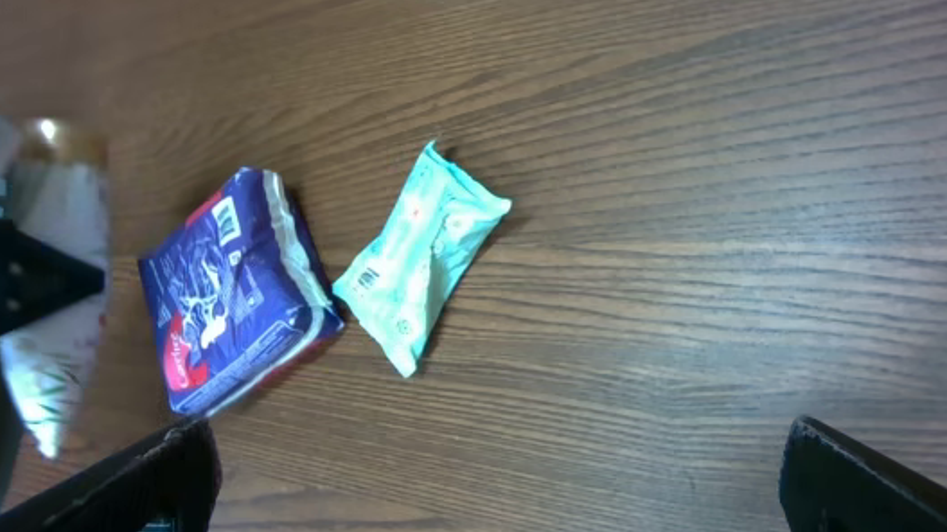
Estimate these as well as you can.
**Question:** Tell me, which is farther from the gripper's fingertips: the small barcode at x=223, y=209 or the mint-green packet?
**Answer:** The small barcode.

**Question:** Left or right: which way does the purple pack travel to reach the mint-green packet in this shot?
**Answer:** Right.

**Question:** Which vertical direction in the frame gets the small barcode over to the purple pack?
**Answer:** Down.

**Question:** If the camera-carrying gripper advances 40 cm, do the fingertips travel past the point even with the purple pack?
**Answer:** Yep.

